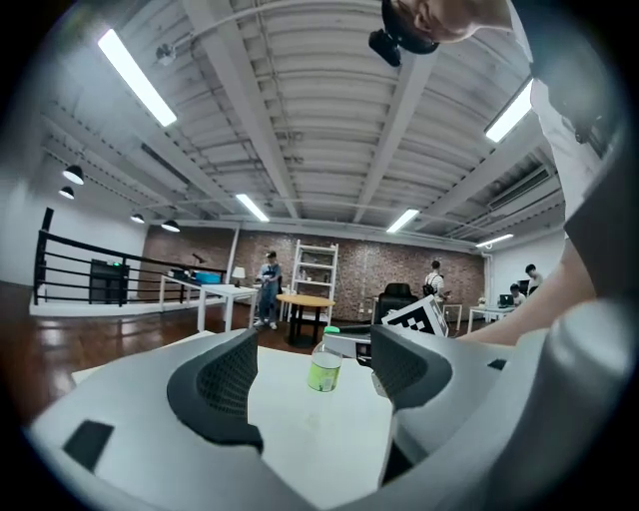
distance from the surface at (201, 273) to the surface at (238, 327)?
The straight-line distance between the surface at (201, 273) and the surface at (238, 327) is 4.2 feet.
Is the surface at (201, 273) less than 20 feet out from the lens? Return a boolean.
True
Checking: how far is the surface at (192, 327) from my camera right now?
In this image, the depth of the surface at (192, 327) is roughly 6.6 feet.
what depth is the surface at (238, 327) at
The surface at (238, 327) has a depth from the camera of 8.3 feet.
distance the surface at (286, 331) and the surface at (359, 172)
Measured in 3D, the distance from the surface at (286, 331) to the surface at (359, 172) is 11.1 feet.
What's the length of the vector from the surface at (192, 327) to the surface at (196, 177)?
Taking depth into account, the surface at (192, 327) and the surface at (196, 177) are 9.8 feet apart.
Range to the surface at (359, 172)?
From the lens, the surface at (359, 172) is about 8.2 feet away.
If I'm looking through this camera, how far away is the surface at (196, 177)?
The surface at (196, 177) appears at a camera distance of 8.3 feet.
